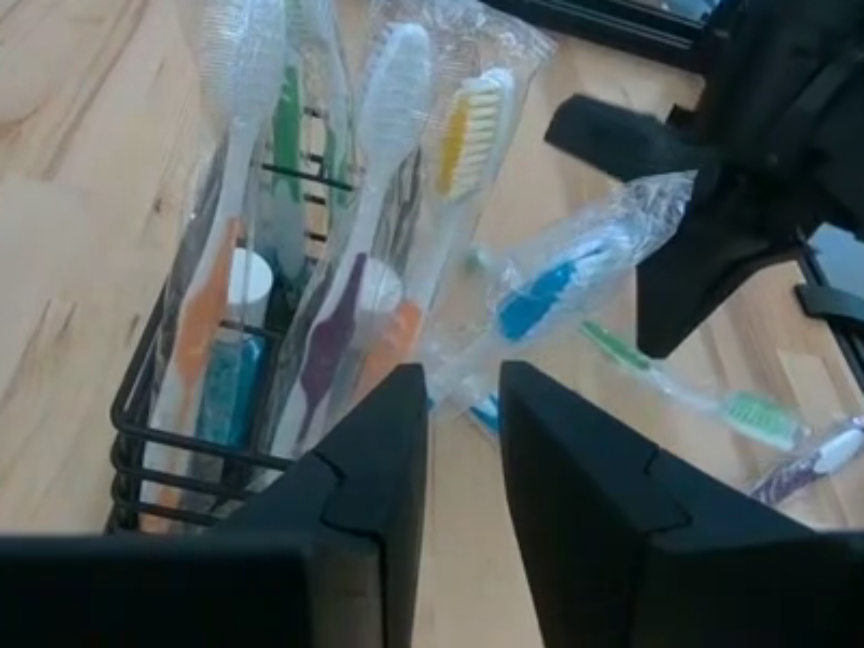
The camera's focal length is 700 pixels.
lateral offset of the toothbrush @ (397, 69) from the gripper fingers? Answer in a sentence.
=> The horizontal offset in the image from the tool tip to the toothbrush @ (397, 69) is 1.2 centimetres left.
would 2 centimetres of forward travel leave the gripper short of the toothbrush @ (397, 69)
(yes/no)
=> Yes.
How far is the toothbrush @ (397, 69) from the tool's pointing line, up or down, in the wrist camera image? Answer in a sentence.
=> On the wrist cam picture, the toothbrush @ (397, 69) is away from where the fingers aim, vertically, by 4.4 centimetres up.
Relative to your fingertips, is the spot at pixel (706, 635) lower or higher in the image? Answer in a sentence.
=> The spot at pixel (706, 635) is lower in the image.
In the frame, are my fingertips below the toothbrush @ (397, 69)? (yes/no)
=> Yes.
